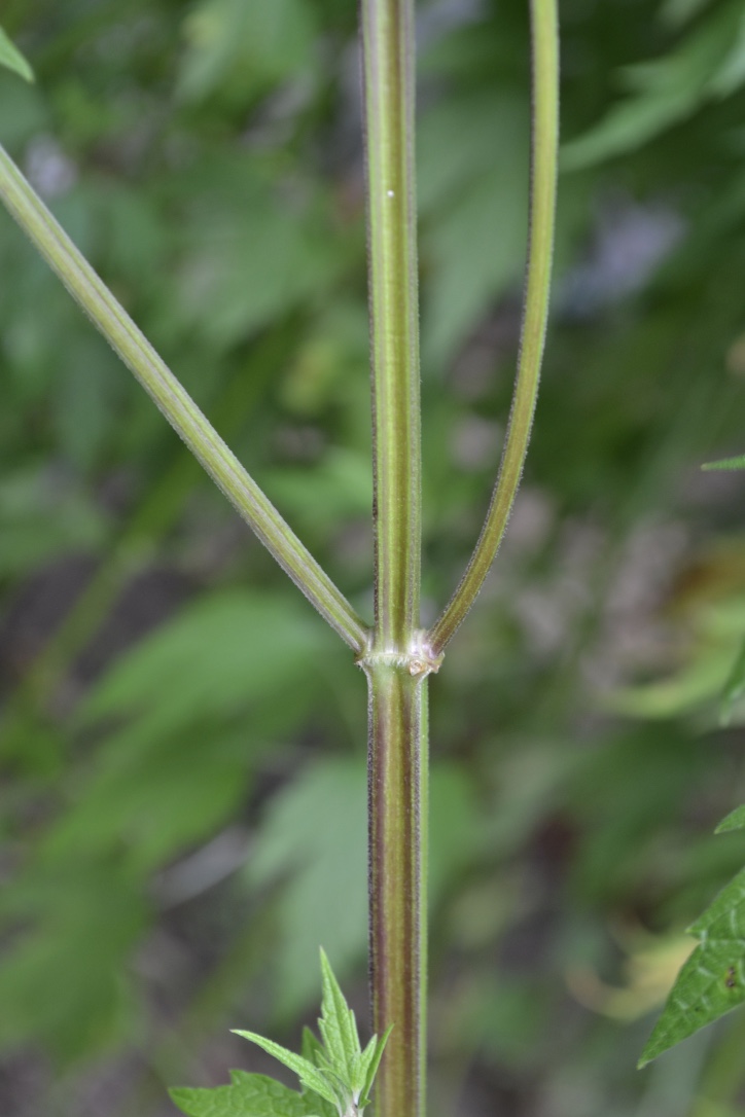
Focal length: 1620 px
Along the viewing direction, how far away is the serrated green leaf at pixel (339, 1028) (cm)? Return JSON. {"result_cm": 22.8}
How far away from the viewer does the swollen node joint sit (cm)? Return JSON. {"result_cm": 23.5}
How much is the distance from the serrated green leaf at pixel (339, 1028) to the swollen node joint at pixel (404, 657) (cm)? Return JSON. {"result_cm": 5.3}
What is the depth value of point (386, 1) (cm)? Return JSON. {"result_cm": 21.8}
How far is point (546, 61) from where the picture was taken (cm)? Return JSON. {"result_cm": 20.9}
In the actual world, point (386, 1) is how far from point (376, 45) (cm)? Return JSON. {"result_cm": 0.6}
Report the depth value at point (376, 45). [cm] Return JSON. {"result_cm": 21.8}
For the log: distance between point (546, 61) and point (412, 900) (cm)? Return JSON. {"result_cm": 11.8}
